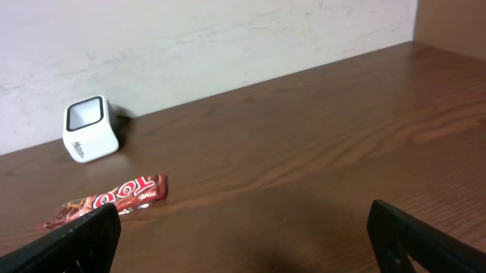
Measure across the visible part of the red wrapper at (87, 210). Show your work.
Physical size: about 19.7 cm
Edge pixels: (38, 227), (165, 184)
Size in pixels = sqrt((165 - 38)^2 + (227 - 184)^2) = 134 px
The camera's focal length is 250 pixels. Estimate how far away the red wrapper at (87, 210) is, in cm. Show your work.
Distance = focal length * physical size / size in pixels = 250 * 19.7 / 134 = 36.8 cm
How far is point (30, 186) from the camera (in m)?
0.452
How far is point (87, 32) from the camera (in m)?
0.493
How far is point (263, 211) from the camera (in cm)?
28.8
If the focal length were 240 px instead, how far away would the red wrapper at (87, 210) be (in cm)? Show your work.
Distance = focal length * physical size / size in pixels = 240 * 19.7 / 134 = 35.3 cm
